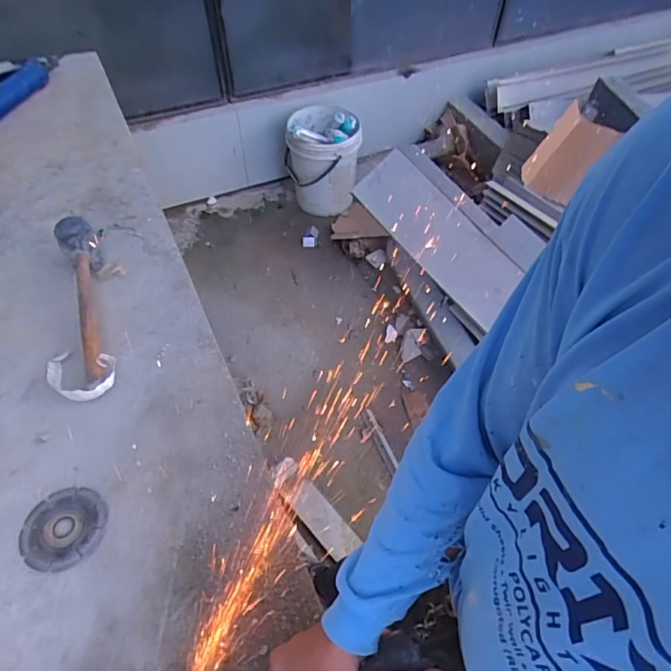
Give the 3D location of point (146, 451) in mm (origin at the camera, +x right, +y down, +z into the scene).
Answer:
(-268, 165, 668)

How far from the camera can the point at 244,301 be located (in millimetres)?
1669

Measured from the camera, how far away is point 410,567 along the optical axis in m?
0.413

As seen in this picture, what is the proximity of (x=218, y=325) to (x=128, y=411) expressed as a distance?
898mm

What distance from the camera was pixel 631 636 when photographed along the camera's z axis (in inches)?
7.95

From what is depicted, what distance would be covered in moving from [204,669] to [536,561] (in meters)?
0.432

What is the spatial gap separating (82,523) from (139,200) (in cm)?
62.8

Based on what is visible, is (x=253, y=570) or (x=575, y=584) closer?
(x=575, y=584)

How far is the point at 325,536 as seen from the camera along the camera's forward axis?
4.260 ft

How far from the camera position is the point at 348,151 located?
1.696m

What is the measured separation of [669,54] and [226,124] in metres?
1.887

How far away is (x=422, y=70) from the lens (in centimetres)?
179.2

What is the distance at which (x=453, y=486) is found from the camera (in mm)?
394

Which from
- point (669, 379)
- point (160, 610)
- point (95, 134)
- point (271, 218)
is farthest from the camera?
point (271, 218)

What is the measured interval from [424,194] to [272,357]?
71.8 centimetres

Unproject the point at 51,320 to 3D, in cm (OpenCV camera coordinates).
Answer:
(-47.6, -2.4, 80.3)

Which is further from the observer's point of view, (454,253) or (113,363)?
(454,253)

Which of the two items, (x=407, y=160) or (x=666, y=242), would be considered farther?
(x=407, y=160)

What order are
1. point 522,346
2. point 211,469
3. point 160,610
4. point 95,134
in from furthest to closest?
point 95,134 > point 211,469 > point 160,610 > point 522,346

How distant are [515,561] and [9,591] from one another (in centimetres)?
59.3

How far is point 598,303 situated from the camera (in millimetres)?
228

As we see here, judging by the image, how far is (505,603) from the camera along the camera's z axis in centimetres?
29.0

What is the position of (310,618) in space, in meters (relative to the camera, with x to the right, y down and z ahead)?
(-0.031, 0.338, 0.550)
